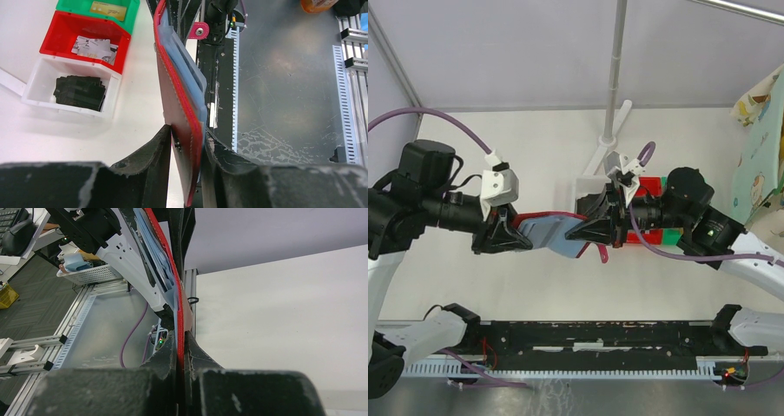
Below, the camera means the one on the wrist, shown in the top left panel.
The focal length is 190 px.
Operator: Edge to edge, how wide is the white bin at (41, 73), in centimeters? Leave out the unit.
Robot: 12.2
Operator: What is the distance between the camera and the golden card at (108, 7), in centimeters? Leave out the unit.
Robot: 56.1
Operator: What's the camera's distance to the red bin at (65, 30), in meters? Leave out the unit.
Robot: 0.490
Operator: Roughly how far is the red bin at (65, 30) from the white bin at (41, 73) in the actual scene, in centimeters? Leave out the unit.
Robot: 13.8
